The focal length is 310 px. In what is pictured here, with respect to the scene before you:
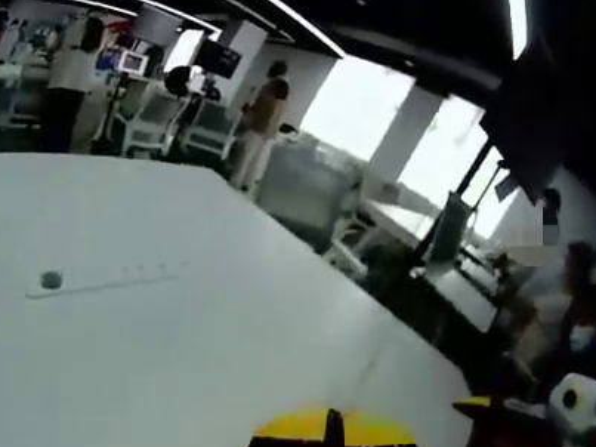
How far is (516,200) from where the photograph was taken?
3.22 meters

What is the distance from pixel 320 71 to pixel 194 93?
2.96 meters

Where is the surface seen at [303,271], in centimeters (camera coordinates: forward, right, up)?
(75.0, 1.4, -11.6)

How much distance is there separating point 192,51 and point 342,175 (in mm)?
5837

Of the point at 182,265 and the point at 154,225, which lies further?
the point at 154,225

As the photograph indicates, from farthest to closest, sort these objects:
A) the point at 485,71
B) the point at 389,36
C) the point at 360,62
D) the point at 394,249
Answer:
the point at 360,62 → the point at 389,36 → the point at 485,71 → the point at 394,249

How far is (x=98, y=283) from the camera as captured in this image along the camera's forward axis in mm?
400

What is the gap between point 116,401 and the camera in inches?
10.13

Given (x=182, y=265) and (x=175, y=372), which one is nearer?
(x=175, y=372)

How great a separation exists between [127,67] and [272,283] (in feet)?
9.96

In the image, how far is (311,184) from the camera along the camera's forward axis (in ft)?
4.96

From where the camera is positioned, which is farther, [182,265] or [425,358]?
[425,358]

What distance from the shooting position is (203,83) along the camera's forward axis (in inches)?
126.36

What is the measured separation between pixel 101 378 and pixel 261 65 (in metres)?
6.79

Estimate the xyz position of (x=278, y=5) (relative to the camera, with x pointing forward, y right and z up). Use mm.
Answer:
(3629, -371, 3078)

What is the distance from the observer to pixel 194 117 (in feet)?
9.15

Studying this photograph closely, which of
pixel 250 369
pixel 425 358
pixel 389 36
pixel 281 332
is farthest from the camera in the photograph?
pixel 389 36

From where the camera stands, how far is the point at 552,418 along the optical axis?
0.21 m

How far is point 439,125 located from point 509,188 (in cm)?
316.1

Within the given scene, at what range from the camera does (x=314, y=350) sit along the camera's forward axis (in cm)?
49.6

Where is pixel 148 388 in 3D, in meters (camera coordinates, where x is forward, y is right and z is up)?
(0.296, -0.179, -0.181)

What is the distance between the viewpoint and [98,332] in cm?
32.7

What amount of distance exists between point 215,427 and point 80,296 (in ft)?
0.85
